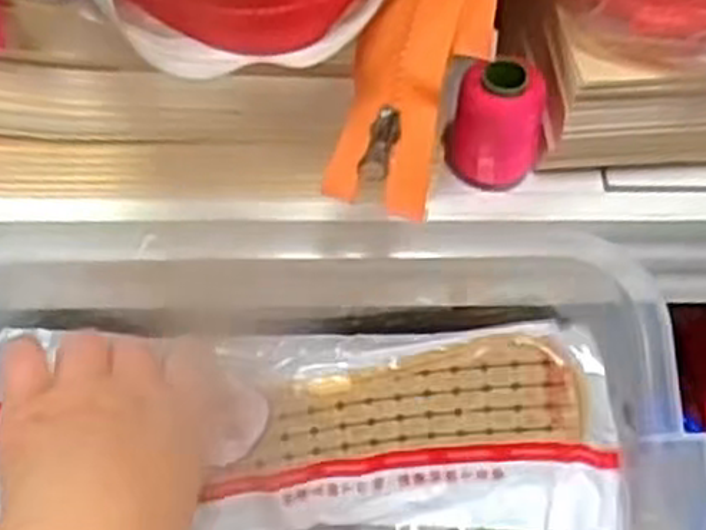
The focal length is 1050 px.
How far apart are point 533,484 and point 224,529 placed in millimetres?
144

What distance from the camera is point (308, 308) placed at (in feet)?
1.747

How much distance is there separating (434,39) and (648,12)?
0.089 m

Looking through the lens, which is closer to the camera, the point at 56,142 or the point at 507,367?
the point at 56,142

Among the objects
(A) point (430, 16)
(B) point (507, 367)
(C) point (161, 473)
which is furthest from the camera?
(B) point (507, 367)

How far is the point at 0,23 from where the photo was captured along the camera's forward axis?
368 mm

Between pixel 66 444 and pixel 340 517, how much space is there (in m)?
0.155

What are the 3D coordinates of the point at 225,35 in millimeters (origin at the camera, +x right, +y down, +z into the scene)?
(-42, -75, 345)

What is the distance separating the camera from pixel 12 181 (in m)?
0.428

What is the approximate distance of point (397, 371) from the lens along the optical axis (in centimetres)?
47.5

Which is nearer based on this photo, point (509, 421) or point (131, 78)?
point (131, 78)

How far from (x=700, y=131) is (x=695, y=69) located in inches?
1.40

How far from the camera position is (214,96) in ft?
1.308

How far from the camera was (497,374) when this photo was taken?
1.535 feet

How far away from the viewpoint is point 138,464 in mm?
386

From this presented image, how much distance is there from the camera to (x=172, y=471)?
0.404 metres

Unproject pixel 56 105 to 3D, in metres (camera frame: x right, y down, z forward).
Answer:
(-0.112, -0.060, 0.401)

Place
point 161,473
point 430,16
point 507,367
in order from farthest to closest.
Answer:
point 507,367, point 161,473, point 430,16

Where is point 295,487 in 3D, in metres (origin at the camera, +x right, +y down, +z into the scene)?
(-0.027, 0.104, 0.486)

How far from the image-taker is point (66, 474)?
0.371 meters

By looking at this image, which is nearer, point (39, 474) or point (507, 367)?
point (39, 474)

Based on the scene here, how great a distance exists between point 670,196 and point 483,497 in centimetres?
16.7

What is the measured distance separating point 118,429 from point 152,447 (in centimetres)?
1.6
